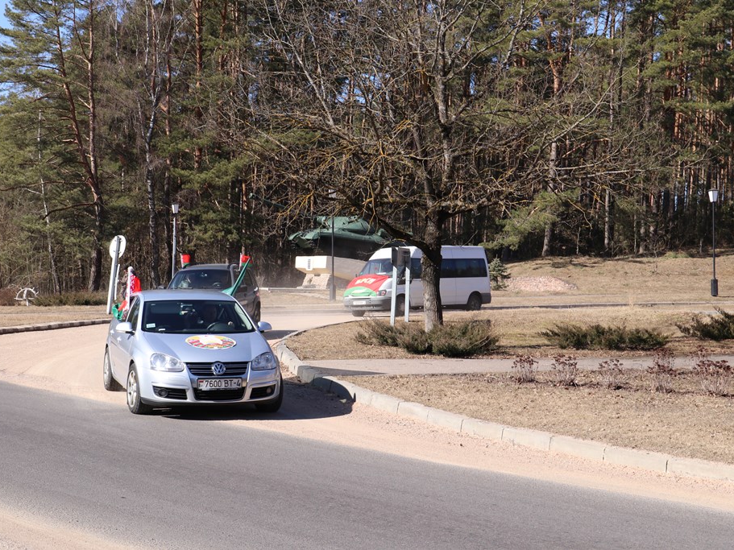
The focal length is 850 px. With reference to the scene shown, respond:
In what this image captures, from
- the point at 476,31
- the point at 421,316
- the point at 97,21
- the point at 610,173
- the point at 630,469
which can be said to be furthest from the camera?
the point at 97,21

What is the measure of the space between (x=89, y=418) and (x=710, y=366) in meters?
9.33

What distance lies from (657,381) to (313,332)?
11108mm

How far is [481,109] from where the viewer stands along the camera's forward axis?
19219 millimetres

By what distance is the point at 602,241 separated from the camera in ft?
208

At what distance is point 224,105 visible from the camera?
27784mm

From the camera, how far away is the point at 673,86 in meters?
53.7

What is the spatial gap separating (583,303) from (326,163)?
20842 mm

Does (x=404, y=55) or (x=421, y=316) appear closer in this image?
(x=404, y=55)

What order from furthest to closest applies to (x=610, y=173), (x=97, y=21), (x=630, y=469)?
1. (x=97, y=21)
2. (x=610, y=173)
3. (x=630, y=469)

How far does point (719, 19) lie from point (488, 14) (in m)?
35.7

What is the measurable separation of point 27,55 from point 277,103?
31583mm

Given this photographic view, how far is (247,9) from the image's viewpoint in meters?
35.3

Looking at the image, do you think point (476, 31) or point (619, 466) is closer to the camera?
point (619, 466)

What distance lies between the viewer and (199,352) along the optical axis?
10.2 meters

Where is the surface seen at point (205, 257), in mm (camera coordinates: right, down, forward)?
(-10624, -1162, 55842)

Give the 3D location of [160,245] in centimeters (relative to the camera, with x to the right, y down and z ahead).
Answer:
(-1403, -203, 5788)

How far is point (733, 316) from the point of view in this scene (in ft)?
69.5

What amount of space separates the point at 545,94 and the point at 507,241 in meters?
26.9

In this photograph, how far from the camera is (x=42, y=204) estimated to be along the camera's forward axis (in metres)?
48.9

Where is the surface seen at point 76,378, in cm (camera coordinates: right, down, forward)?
(-475, 169, 1392)

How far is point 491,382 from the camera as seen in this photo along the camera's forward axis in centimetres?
1284

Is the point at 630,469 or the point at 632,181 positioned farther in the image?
the point at 632,181
